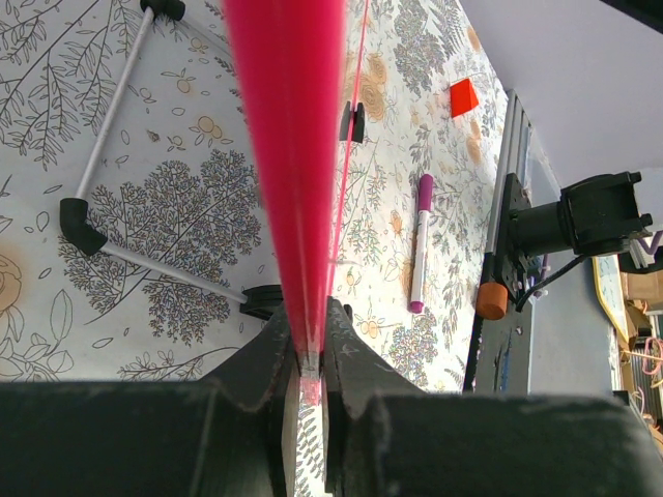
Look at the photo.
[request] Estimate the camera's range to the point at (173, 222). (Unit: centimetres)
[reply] 23 centimetres
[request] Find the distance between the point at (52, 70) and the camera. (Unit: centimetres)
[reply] 20 centimetres
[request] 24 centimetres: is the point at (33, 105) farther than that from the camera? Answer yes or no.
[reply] no
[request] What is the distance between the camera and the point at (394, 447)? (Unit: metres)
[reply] 0.03 metres
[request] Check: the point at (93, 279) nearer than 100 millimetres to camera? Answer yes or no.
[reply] no
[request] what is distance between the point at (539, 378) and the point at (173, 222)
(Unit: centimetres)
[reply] 51 centimetres
